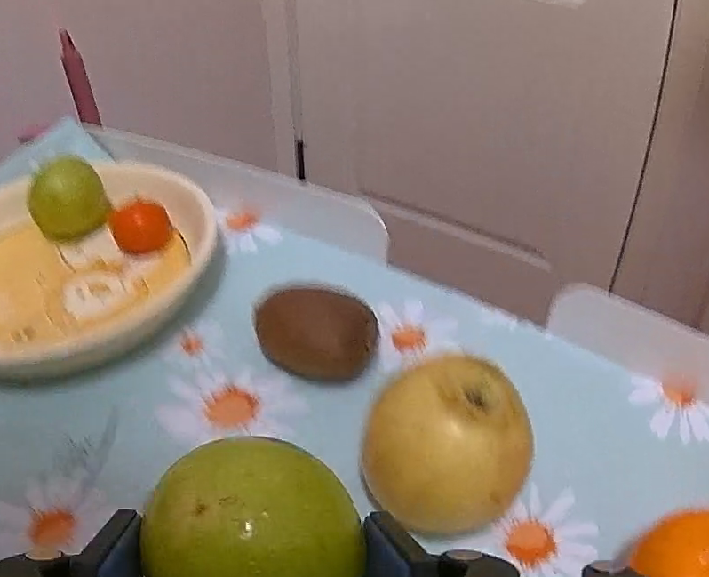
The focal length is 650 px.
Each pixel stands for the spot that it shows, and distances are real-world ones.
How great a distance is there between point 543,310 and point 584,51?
58.9cm

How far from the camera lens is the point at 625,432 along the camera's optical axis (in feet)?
1.016

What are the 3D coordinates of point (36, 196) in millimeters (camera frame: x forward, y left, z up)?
(395, 204, 65)

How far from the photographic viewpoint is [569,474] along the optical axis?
29.0 cm

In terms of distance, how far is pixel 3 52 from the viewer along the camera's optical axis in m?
0.852

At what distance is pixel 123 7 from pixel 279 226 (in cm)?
82.7

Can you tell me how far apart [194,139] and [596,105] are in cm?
79.5

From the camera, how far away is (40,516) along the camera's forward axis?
0.850 feet

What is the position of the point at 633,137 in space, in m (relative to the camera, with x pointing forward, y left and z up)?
(1.119, -0.516, 0.283)

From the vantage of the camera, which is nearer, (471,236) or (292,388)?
(292,388)

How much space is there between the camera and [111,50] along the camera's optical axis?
3.424 ft

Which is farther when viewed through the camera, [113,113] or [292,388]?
[113,113]

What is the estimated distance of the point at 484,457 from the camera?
23.6 centimetres

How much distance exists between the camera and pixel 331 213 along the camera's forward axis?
0.404 metres

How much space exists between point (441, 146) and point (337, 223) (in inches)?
39.52

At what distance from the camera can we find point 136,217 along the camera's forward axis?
392 mm

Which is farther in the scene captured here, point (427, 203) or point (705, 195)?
point (427, 203)
